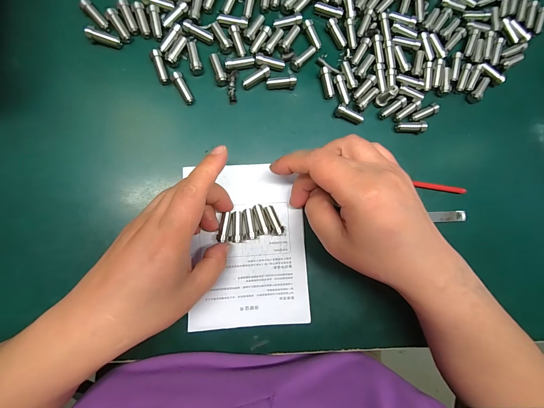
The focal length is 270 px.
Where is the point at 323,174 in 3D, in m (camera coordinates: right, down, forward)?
(0.033, -0.019, 0.176)

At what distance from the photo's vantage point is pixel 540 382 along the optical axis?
8.22 inches

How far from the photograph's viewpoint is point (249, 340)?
0.23 m

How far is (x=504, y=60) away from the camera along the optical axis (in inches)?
10.89

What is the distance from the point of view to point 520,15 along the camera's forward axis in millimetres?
283

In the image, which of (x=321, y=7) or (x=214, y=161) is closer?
(x=214, y=161)

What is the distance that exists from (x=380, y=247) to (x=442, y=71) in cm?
20.7

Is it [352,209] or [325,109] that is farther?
[325,109]

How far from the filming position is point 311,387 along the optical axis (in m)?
0.21

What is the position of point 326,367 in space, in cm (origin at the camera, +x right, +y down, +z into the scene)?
(4.5, 13.5, 22.5)

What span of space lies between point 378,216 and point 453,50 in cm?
22.1

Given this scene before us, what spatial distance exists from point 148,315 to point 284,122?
0.19m

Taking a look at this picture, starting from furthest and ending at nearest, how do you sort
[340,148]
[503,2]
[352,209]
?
[503,2] > [340,148] > [352,209]

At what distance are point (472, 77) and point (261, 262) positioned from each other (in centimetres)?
27.4

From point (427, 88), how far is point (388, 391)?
10.74 inches

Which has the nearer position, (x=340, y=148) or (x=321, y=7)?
(x=340, y=148)

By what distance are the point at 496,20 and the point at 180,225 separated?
36.5 cm

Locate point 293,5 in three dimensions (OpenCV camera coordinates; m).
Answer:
(0.020, -0.183, 0.251)

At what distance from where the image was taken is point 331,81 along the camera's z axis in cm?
25.2

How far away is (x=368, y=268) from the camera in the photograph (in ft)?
0.60

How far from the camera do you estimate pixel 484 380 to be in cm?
20.8

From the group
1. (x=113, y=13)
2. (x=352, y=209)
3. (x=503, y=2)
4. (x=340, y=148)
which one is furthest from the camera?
(x=503, y=2)

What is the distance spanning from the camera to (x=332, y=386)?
0.688ft
